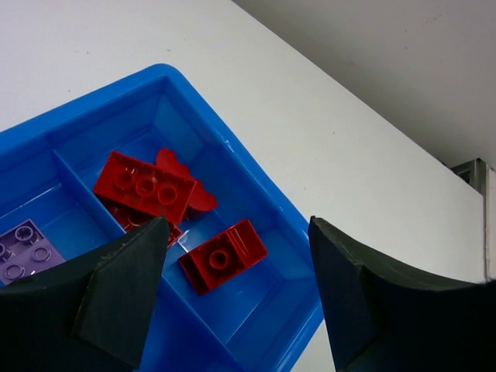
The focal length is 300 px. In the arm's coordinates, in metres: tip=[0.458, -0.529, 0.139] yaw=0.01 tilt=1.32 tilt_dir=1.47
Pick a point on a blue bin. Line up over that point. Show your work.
Blue bin: at (267, 190)
Spot straight below the gripper: (195, 255)
Error right in the picture ≈ 0.036 m
Error up in the picture ≈ 0.039 m
Picture right, in the arm's axes = (cos(yaw), sin(yaw)) = (cos(0.01), sin(0.01)) = (1.000, 0.010)
Picture up, in the arm's axes = (-sin(yaw), cos(yaw)) = (-0.010, 1.000)
Move = error right × picture right + error up × picture up = 0.036 × (1.000, 0.010) + 0.039 × (-0.010, 1.000) = (0.036, 0.039) m
Goal = tip + move = (0.458, -0.529) + (0.036, 0.039) = (0.494, -0.490) m
Length of the move = √(0.036² + 0.039²) = 0.053 m
Lined up to begin with (within 0.02 m)? 0.053 ≥ 0.02, so no
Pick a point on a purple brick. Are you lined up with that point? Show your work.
Purple brick: at (23, 247)
Spot straight below the gripper: (195, 255)
Error right in the picture ≈ -0.106 m
Error up in the picture ≈ -0.002 m
Picture right, in the arm's axes = (cos(yaw), sin(yaw)) = (cos(0.01), sin(0.01)) = (1.000, 0.010)
Picture up, in the arm's axes = (-sin(yaw), cos(yaw)) = (-0.010, 1.000)
Move = error right × picture right + error up × picture up = -0.106 × (1.000, 0.010) + (-0.002) × (-0.010, 1.000) = (-0.106, -0.003) m
Goal = tip + move = (0.458, -0.529) + (-0.106, -0.003) = (0.352, -0.532) m
Length of the move = √((-0.106)² + (-0.003)²) = 0.106 m
Lined up (within 0.02 m)? 0.106 ≥ 0.02, so no
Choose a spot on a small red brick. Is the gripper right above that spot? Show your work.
Small red brick: at (225, 256)
Spot straight below the gripper: (195, 255)
Error right in the picture ≈ 0.020 m
Error up in the picture ≈ 0.000 m
Picture right, in the arm's axes = (cos(yaw), sin(yaw)) = (cos(0.01), sin(0.01)) = (1.000, 0.010)
Picture up, in the arm's axes = (-sin(yaw), cos(yaw)) = (-0.010, 1.000)
Move = error right × picture right + error up × picture up = 0.020 × (1.000, 0.010) + 0.000 × (-0.010, 1.000) = (0.020, 0.000) m
Goal = tip + move = (0.458, -0.529) + (0.020, 0.000) = (0.478, -0.529) m
Length of the move = √(0.020² + 0.000²) = 0.02000 m
Lined up (within 0.02 m)? 0.02000 ≥ 0.02, so no
